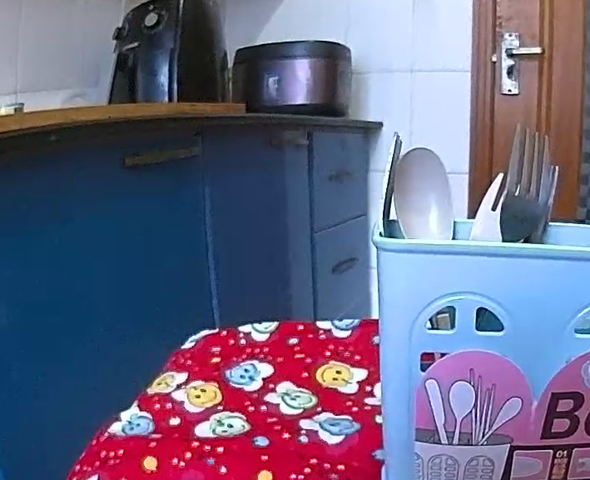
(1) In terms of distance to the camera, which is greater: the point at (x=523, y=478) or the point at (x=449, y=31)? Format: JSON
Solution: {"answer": "point at (x=449, y=31)"}
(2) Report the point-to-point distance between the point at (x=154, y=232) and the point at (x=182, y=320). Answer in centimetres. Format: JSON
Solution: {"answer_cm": 15.0}
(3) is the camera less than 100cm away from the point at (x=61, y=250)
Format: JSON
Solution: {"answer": true}
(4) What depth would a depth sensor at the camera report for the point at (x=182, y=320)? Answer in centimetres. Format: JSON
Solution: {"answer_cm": 77.8}
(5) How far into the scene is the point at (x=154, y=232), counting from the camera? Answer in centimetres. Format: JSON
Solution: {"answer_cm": 71.7}
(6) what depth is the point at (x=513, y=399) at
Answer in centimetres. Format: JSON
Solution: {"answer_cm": 18.9}
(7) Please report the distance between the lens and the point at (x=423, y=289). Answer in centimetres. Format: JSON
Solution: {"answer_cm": 19.5}
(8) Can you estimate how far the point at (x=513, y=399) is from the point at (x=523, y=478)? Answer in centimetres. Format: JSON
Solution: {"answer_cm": 4.4}
